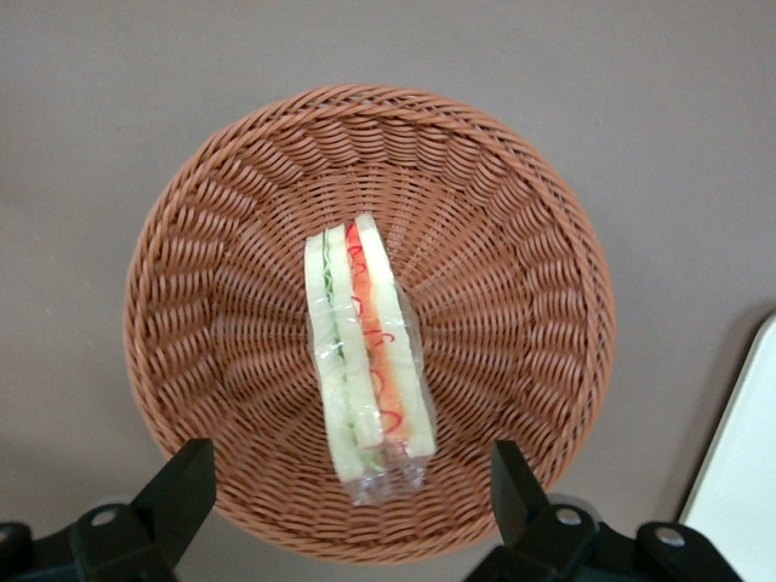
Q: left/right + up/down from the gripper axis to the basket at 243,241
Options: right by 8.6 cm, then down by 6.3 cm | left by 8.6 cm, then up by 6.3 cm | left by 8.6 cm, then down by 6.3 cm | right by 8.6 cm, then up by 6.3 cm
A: left by 8.6 cm, then up by 6.3 cm
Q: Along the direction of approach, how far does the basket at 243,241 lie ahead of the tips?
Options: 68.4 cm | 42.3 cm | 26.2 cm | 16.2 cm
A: 16.2 cm
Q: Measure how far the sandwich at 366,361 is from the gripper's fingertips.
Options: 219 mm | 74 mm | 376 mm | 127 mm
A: 74 mm
